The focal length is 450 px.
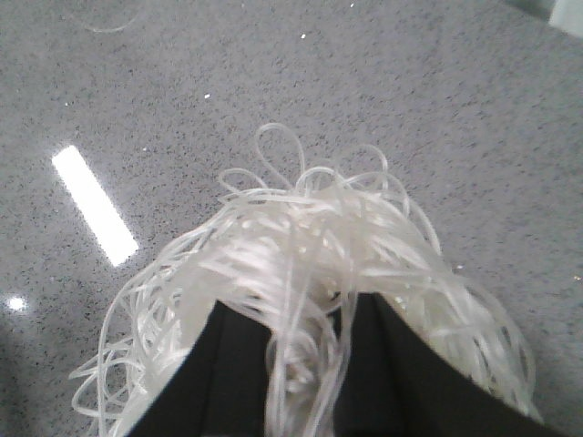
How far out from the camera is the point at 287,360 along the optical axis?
9.4 cm

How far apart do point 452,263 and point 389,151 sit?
116 mm

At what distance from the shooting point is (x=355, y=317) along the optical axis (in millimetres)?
100

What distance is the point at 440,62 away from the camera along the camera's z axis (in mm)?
443

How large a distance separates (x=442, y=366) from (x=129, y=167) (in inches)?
16.78

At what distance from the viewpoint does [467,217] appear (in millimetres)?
355

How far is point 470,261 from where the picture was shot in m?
0.337

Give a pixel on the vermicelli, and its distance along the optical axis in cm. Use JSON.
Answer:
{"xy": [319, 264], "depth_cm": 11.8}

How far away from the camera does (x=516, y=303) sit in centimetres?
31.6

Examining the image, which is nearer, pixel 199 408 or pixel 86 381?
pixel 199 408

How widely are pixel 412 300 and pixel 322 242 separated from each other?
3.2 centimetres

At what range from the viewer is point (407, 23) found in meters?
0.481

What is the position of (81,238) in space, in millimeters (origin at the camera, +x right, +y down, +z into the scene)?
(-194, 29, 423)

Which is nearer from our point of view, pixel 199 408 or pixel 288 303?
pixel 199 408

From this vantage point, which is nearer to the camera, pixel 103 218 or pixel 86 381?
pixel 86 381

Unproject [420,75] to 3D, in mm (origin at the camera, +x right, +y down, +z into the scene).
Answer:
(129, -130, 440)

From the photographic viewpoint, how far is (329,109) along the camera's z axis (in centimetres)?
44.1
